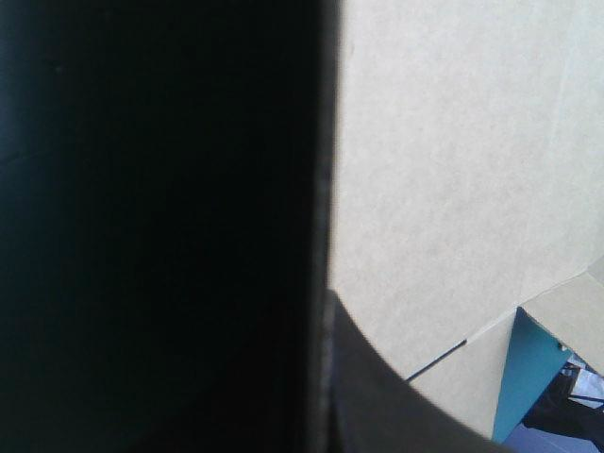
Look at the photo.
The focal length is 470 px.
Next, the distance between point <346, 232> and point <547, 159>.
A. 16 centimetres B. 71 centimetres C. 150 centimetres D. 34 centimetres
A. 16 centimetres
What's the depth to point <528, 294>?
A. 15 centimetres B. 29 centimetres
B. 29 centimetres
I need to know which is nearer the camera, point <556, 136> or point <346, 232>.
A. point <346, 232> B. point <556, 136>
A. point <346, 232>
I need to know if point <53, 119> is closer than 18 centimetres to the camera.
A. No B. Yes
B. Yes
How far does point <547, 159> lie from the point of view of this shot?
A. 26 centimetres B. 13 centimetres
A. 26 centimetres
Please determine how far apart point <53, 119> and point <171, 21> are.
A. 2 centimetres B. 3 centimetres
B. 3 centimetres
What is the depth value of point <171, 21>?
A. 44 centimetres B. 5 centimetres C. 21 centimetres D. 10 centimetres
D. 10 centimetres
